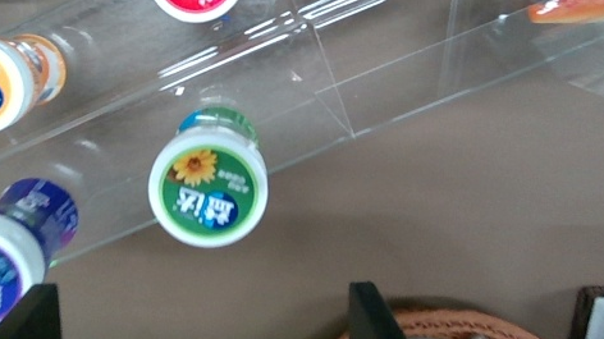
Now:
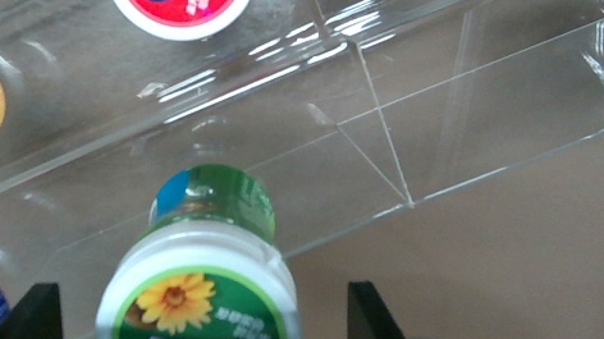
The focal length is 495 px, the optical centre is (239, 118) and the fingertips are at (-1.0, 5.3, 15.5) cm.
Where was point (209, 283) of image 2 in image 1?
[214, 155]
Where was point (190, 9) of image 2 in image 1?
[201, 2]
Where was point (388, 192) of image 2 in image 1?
[336, 126]
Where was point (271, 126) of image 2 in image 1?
[256, 82]
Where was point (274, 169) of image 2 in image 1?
[258, 112]
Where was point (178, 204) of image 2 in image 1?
[194, 123]
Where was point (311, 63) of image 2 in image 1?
[283, 37]
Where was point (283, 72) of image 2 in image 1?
[264, 44]
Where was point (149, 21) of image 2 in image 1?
[174, 9]
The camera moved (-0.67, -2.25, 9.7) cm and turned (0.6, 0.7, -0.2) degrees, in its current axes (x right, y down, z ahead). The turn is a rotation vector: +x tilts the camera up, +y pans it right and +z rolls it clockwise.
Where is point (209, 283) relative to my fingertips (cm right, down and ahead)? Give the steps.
Match in image 1: (214, 155)
Lens distortion: small
With the camera's turn undone = (214, 155) rotated by (-0.6, -0.7, 0.2) degrees = (208, 160)
Shift in y = 160 − 283 = -123 px
Pixels from centre = 160 − 118 = 42 px
Depth = (focal length × move down − pixels from centre × move ahead) / shift = (495 × (-2.25) − 42 × 9.7) / (-123) = (-1113.75 − 407.4) / (-123) = -1521.15 / (-123) = 12.4 cm
Right of the camera = (x − centre x) × depth / focal length = (209 − 239) × 12.4 / 495 = -0.8 cm
Down from the camera = (y − centre y) × depth / focal length = (283 − 118) × 12.4 / 495 = 4.1 cm
From the fingertips = (right, down, depth) − fingertips = (-0.8, 4.1, 12.4) − (-1.0, 5.3, 15.5) = (0.2, -1.2, -3.1) cm
Between the fingers? maybe
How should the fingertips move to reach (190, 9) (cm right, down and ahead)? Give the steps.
Match in image 1: (201, 2)
Lens distortion: small
With the camera's turn undone = (201, 2) rotated by (-0.6, -0.7, 0.2) degrees = (195, 7)
Shift in x = 195 − 190 = 5 px, too small to triangulate
Estimated depth ≈ 17.2 cm
Right of the camera = (x − centre x) × depth / focal length = (190 − 239) × 17.2 / 495 = -1.7 cm
Down from the camera = (y − centre y) × depth / focal length = (9 − 118) × 17.2 / 495 = -3.8 cm
From the fingertips = (right, down, depth) − fingertips = (-1.7, -3.8, 17.2) − (-1.0, 5.3, 15.5) = (-0.7, -9.1, 1.7) cm
Between the fingers? no
